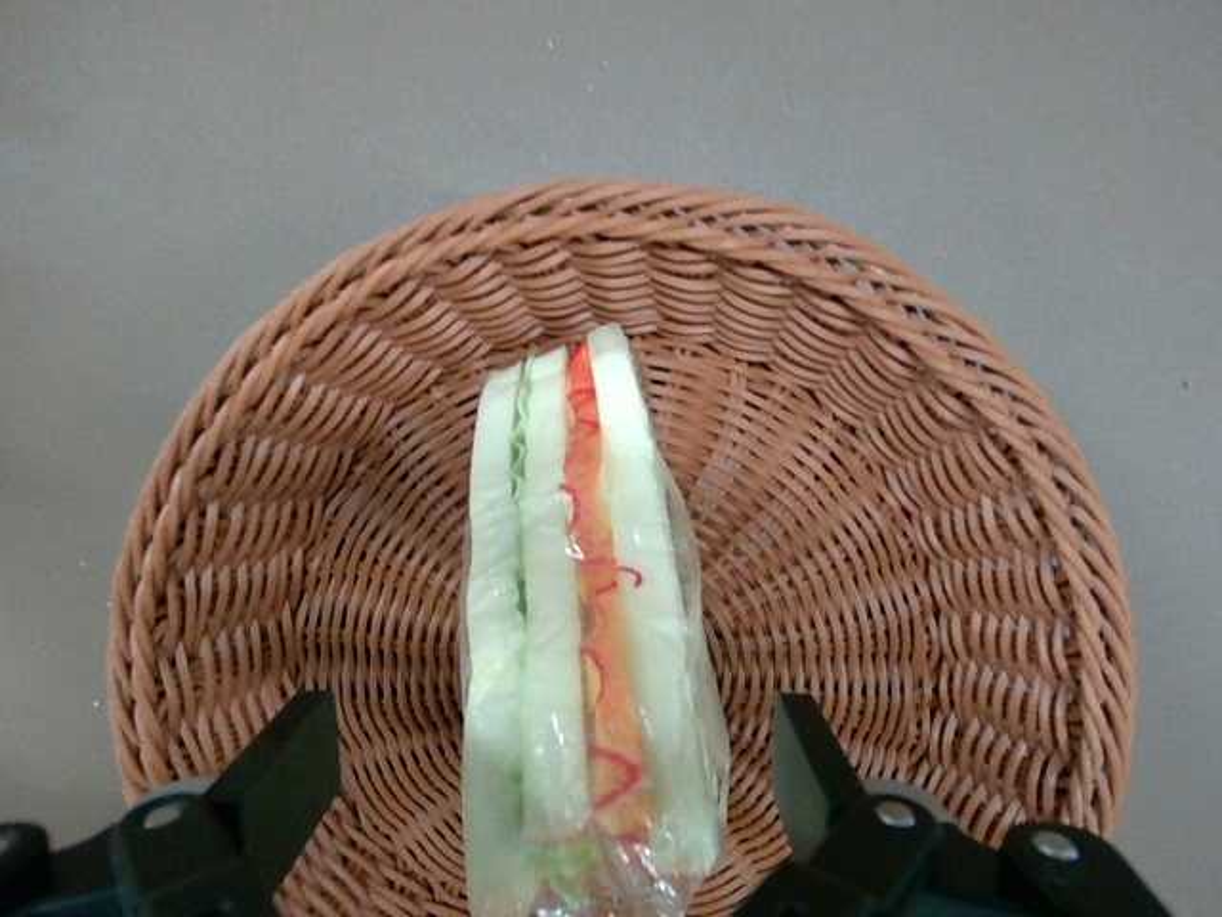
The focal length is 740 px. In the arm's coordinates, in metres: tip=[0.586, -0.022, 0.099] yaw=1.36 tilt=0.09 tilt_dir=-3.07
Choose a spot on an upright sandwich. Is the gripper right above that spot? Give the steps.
Upright sandwich: pixel (583, 612)
Going straight down, the gripper lands at: (561, 705)
Error right in the image ≈ 0.005 m
Error up in the image ≈ 0.020 m
Image right, in the arm's axes = (cos(yaw), sin(yaw)) = (cos(1.36), sin(1.36)) = (0.209, 0.978)
Image up, in the arm's axes = (-sin(yaw), cos(yaw)) = (-0.978, 0.209)
Move = error right × image right + error up × image up = 0.005 × (0.209, 0.978) + 0.020 × (-0.978, 0.209) = (-0.019, 0.009) m
Target = tip + move = (0.586, -0.022) + (-0.019, 0.009) = (0.567, -0.013) m
Length of the move = √((-0.019)² + 0.009²) = 0.021 m
Lined up (within 0.02 m)? 0.021 ≥ 0.02, so no
